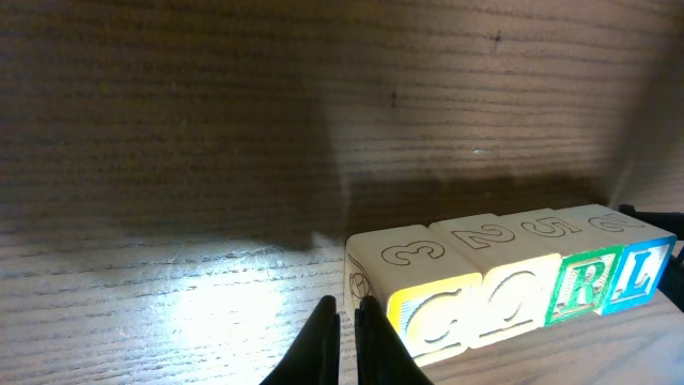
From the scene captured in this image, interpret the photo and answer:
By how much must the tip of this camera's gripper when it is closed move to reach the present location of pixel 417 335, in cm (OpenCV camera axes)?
(2.1, 0.5, 0.0)

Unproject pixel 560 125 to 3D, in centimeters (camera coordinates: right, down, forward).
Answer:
(8.0, -2.5, 12.7)

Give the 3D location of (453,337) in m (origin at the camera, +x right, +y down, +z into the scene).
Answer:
(0.032, 0.042, 0.101)

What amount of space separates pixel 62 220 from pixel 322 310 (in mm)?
65

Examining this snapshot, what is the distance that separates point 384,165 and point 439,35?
0.040m

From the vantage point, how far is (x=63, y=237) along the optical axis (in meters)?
0.083

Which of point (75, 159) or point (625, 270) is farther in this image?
point (625, 270)

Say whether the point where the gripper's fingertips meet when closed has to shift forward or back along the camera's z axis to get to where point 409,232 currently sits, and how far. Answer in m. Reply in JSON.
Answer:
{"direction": "forward", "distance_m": 0.019}

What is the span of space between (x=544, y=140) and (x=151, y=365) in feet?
0.497

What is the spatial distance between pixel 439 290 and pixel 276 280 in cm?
4.9

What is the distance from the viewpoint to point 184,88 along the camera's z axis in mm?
80

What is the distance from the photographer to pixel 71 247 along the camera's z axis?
0.084 meters

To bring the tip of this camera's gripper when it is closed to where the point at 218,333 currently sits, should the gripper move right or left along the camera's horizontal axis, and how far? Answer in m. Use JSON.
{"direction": "left", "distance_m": 0.038}

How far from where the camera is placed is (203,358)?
0.109 m

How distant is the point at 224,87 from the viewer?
8.3 cm

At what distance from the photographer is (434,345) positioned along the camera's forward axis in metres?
0.099

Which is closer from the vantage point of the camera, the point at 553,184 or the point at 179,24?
the point at 179,24

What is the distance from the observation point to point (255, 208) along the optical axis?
97 mm

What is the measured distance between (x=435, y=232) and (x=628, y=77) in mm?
98

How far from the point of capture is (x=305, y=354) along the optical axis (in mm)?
63

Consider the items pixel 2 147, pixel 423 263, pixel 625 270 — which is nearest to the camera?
pixel 2 147

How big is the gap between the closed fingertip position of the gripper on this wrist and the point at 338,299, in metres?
0.024

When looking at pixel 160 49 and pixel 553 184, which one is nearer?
pixel 160 49

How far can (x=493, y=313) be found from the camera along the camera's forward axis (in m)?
0.104

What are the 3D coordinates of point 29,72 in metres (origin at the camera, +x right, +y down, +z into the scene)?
(-0.064, -0.025, 0.070)

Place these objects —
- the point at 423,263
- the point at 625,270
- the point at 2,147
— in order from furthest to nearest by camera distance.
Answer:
the point at 625,270, the point at 423,263, the point at 2,147

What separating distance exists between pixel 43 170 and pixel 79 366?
5.7 centimetres
